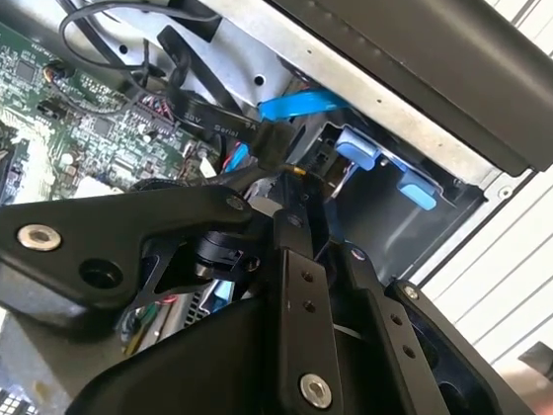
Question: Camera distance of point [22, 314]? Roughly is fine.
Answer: 7 cm

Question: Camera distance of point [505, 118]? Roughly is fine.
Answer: 13 cm

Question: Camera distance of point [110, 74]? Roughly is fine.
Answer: 28 cm

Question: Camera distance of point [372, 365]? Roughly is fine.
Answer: 8 cm

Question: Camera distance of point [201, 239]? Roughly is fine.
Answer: 10 cm

